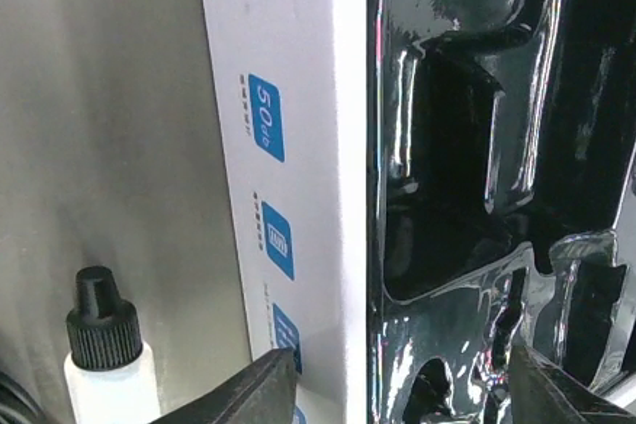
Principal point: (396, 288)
Q1. how far is the small white bottle from the camera along each axis (x forward, y right, z up)? give three numbers in metres.
A1. [0.140, -0.072, -0.021]

